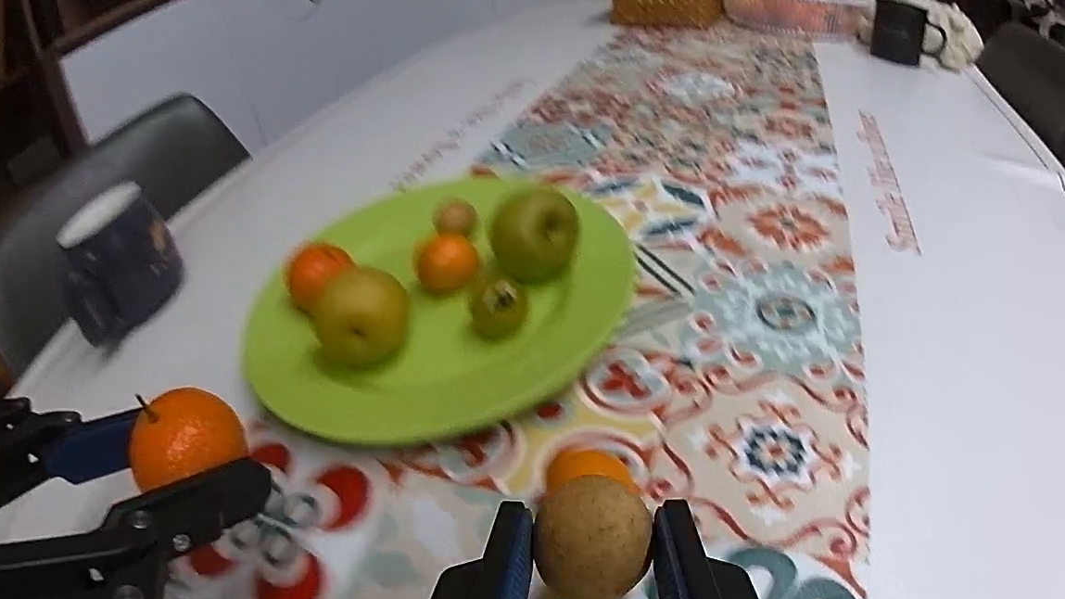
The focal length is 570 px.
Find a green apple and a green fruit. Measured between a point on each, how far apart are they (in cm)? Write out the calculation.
Green apple: at (535, 229), depth ~ 28.9 cm
Green fruit: at (499, 305), depth ~ 27.2 cm
Difference in the image plane ~ 4.4 cm
Depth difference = 28.9 - 27.2 = 1.7 cm
Total distance = sqrt(difference in the image plane**2 + depth difference**2) = sqrt(4.4**2 + 1.7**2) = 4.7 cm
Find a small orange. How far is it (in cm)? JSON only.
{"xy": [184, 435], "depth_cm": 12.9}
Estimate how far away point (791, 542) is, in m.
0.204
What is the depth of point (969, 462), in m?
0.221
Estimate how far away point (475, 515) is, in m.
0.221
